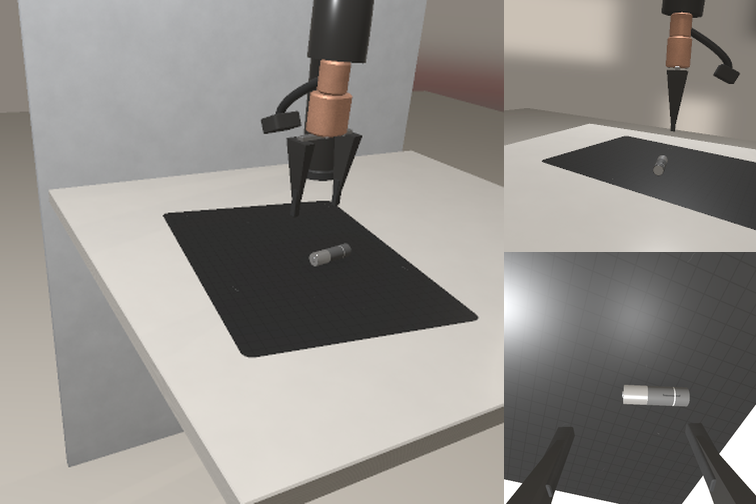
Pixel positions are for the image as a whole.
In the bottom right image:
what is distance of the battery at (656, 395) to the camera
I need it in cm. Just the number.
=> 18.8
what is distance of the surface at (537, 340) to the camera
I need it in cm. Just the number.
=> 18.4
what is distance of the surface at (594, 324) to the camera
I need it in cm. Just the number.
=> 17.8
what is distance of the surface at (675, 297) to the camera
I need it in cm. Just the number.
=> 16.8
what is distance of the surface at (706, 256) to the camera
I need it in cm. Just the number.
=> 15.5
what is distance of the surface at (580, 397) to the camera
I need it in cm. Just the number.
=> 21.1
